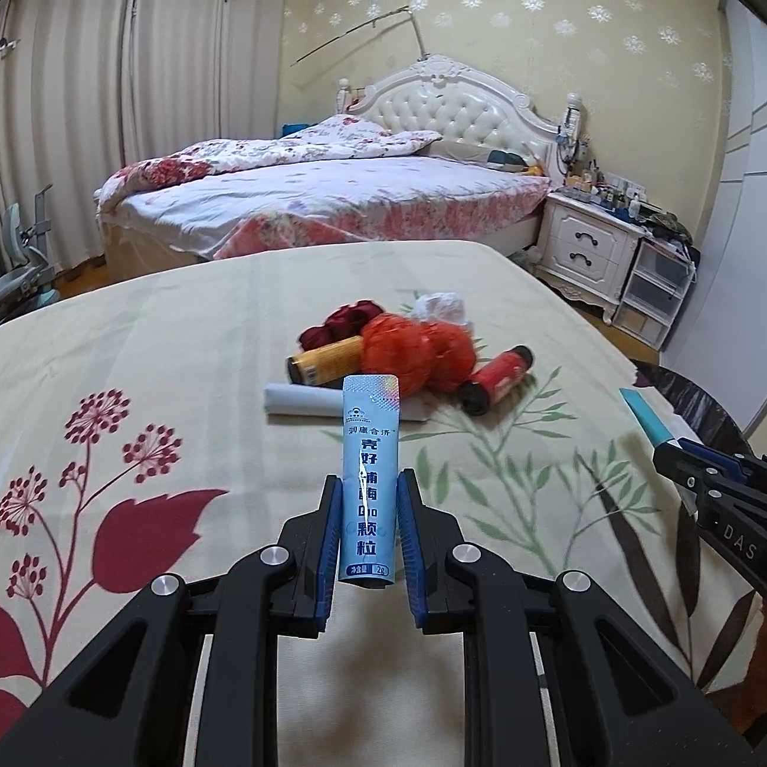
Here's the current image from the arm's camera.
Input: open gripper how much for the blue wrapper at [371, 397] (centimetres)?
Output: It measures about 1.8 cm.
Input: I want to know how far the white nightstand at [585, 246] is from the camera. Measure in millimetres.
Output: Approximately 1465 mm.
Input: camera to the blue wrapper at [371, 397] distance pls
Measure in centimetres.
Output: That's 14.6 cm.
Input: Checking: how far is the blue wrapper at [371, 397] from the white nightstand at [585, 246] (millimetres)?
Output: Somewhere around 1863 mm.
